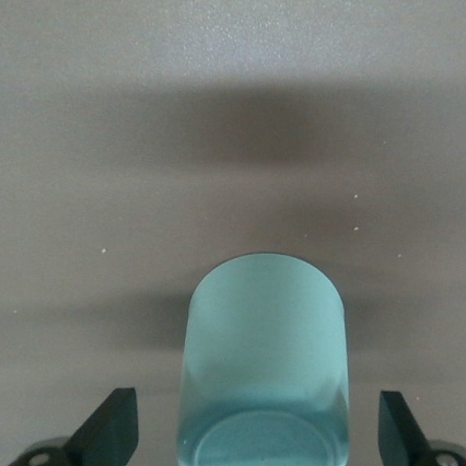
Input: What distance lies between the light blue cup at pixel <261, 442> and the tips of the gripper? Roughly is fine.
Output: Approximately 3 centimeters.
